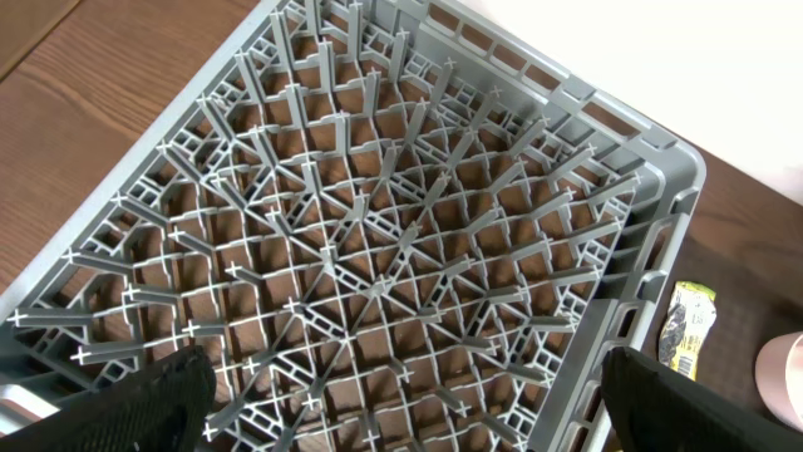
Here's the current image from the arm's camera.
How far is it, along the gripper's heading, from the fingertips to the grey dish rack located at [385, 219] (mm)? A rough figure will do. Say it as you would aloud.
three hundred twenty-three millimetres
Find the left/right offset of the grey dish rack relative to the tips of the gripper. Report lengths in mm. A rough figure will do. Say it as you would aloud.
twenty millimetres to the left
